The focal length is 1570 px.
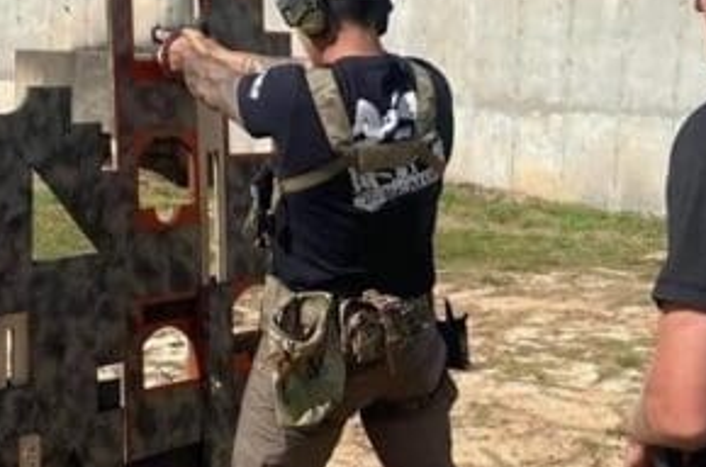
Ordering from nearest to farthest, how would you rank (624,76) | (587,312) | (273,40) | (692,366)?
(692,366) → (273,40) → (587,312) → (624,76)

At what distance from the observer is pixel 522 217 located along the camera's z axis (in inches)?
538

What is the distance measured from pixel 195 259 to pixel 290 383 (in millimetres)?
670

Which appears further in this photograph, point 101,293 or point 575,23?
point 575,23

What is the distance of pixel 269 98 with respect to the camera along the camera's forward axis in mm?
3768

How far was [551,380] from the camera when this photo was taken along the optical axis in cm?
815

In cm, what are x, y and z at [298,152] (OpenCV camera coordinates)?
(-13, -19, 379)

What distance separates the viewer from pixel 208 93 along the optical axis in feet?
13.1

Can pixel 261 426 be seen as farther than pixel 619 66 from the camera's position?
No

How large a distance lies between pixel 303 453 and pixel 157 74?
3.56 feet

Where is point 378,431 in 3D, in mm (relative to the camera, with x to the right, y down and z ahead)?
(67, 522, 4116)

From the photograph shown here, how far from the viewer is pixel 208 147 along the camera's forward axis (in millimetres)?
4363

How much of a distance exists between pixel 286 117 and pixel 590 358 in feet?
17.1

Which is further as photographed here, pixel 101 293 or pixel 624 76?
pixel 624 76

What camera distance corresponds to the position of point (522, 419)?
24.2 ft

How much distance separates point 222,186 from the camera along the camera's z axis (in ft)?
14.5

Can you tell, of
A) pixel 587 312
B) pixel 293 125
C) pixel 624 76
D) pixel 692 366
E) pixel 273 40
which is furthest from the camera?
pixel 624 76

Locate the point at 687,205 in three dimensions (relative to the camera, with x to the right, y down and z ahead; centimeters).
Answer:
(47, -4, 220)

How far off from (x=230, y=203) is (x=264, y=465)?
0.84 metres

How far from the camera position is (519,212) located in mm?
13862

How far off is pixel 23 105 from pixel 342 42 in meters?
0.78

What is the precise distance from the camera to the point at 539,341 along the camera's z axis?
356 inches

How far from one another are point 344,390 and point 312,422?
0.11 m
